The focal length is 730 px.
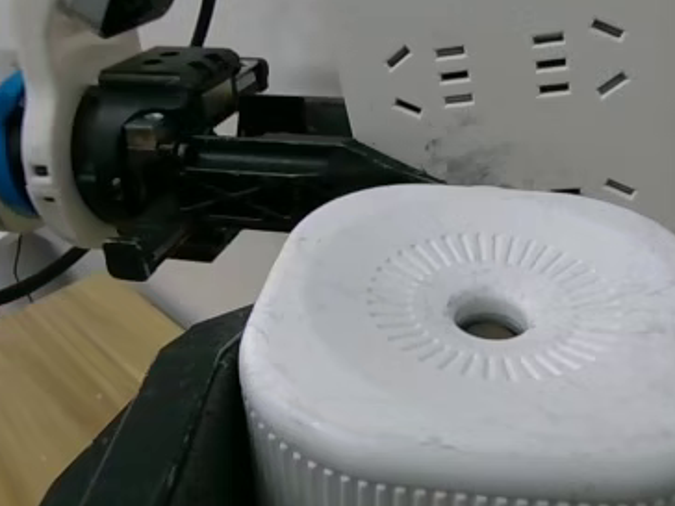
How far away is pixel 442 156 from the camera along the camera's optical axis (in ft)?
0.66

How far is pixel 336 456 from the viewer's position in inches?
2.67

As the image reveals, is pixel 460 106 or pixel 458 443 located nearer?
pixel 458 443

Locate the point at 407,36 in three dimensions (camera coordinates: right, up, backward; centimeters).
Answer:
(1.8, 5.6, -18.4)

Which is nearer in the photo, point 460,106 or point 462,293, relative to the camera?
point 462,293

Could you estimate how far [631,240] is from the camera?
0.10 m

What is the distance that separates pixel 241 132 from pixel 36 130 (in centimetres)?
6.1

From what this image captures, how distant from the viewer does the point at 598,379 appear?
0.238ft

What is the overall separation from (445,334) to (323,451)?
21 mm

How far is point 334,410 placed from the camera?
0.07m

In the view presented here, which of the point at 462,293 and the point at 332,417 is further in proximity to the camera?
the point at 462,293

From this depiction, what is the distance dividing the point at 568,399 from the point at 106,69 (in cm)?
17.8

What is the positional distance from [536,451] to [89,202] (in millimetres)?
172

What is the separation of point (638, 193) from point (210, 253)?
0.12 m

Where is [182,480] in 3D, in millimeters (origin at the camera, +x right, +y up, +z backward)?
(-13, -20, -65)

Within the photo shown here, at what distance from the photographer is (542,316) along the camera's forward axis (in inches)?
3.34

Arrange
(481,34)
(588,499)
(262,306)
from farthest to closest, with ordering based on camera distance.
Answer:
(481,34)
(262,306)
(588,499)

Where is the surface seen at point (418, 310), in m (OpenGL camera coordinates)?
(0.010, -0.007, -0.086)

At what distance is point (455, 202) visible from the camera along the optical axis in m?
0.11

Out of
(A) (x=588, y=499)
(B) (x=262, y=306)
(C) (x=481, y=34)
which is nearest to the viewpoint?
(A) (x=588, y=499)

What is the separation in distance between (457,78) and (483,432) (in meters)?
0.14

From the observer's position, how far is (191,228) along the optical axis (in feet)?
0.69

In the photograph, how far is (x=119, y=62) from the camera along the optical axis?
219mm
